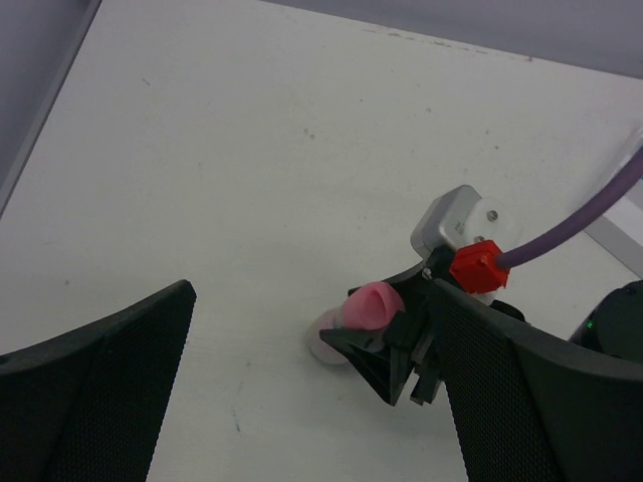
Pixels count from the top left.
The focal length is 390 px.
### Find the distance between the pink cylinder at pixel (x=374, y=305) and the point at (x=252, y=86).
approx. 364 mm

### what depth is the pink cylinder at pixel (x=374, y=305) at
approx. 282 mm

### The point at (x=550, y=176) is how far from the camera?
approx. 538 mm

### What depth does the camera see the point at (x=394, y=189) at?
approx. 483 mm

